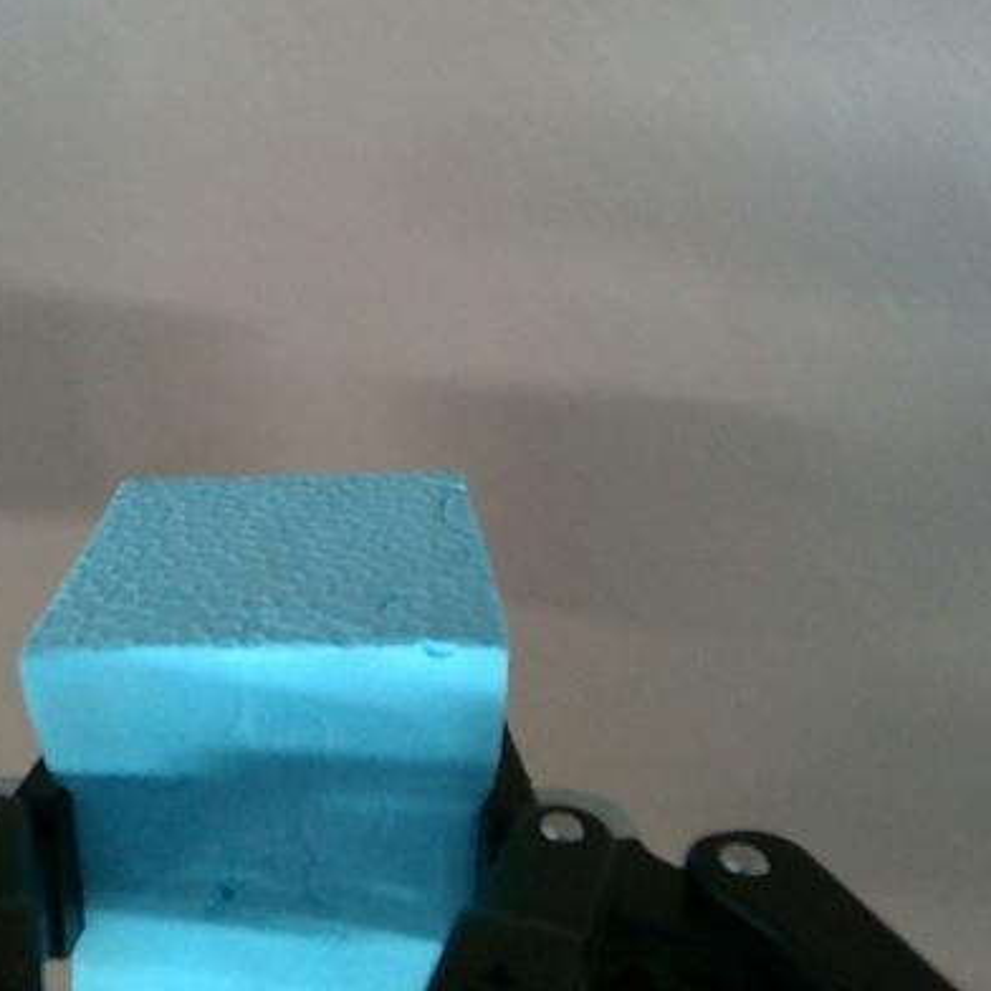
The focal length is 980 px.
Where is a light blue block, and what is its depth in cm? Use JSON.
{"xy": [264, 668], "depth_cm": 11.6}
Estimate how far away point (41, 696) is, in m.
0.119
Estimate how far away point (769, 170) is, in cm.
25.7
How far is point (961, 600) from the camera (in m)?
0.296
